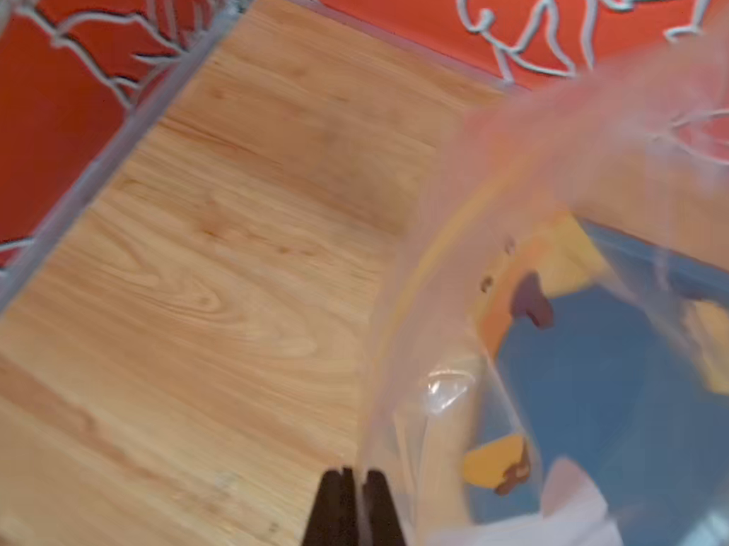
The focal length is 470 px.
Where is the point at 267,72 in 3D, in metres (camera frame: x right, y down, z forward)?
(-0.104, -0.204, 0.493)

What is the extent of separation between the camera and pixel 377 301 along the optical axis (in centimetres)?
40.5

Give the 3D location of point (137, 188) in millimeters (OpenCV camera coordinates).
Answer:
(-210, -75, 433)

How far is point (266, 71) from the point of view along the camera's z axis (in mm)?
493

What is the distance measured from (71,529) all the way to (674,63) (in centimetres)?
60.2

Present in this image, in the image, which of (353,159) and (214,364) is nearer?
(214,364)

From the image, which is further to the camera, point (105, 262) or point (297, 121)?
point (297, 121)

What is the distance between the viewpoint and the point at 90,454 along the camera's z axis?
35.4cm

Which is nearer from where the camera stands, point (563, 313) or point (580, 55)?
point (563, 313)

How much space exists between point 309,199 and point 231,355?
0.487 ft

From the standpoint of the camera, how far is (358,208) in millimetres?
443

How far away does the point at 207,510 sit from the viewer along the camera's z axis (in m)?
0.35

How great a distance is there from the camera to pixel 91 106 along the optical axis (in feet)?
1.39

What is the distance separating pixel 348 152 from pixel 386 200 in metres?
0.06

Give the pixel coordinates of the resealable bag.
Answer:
[627,184]

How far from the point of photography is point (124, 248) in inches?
16.18

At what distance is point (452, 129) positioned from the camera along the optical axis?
0.48 m

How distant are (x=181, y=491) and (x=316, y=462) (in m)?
0.10
